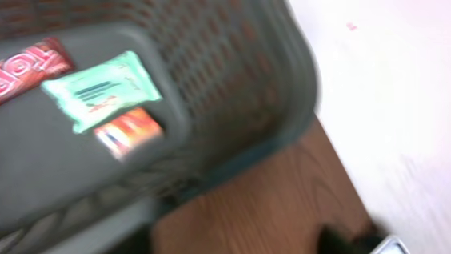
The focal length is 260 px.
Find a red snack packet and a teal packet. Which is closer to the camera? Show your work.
Red snack packet: pixel (17, 73), depth ≈ 32.7 cm
Teal packet: pixel (113, 86), depth ≈ 37.7 cm
Compare the depths: 32.7 < 37.7
Closer: red snack packet
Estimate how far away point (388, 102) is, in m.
0.469
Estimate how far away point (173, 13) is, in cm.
34.9
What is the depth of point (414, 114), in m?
0.445
